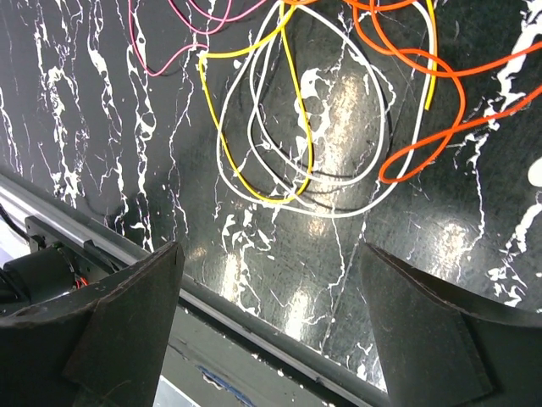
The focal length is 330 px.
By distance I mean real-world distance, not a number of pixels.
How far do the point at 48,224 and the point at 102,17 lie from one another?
0.981 ft

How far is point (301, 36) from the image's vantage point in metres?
0.196

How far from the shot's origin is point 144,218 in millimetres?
331

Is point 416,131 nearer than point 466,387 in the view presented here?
No

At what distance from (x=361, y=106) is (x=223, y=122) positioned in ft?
0.336

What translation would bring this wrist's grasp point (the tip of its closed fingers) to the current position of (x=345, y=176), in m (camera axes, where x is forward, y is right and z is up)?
(0.058, 0.046, 0.038)

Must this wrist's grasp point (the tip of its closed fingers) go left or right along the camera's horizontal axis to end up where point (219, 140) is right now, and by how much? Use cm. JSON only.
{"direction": "left", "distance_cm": 3.9}

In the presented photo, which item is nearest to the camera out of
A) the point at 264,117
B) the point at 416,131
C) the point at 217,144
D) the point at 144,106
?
the point at 416,131

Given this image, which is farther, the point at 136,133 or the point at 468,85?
the point at 136,133

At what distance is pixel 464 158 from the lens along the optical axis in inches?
6.69

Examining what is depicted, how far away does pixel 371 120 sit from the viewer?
189 mm

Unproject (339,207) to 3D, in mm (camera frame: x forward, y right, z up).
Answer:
(215, 42, 0)

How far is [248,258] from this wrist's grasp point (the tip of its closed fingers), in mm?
126

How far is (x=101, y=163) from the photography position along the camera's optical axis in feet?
1.125

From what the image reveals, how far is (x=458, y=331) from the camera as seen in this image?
7.1 cm

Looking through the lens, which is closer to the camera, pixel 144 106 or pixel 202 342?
pixel 144 106

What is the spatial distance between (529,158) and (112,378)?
0.624 feet

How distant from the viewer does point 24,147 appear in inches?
16.58

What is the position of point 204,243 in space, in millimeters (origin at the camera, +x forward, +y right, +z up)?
(294, -62, -32)

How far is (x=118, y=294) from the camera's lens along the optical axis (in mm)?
89

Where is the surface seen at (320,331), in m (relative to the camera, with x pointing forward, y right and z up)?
(0.254, 0.035, -0.095)

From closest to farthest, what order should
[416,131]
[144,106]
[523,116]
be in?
[523,116] < [416,131] < [144,106]

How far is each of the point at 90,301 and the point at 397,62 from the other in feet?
0.574

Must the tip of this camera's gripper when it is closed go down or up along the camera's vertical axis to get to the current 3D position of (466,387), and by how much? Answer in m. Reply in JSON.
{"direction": "down", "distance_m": 0.019}

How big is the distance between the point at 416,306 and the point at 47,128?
1.426 feet

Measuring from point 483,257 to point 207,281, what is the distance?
22.1 cm

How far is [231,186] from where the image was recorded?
0.258m
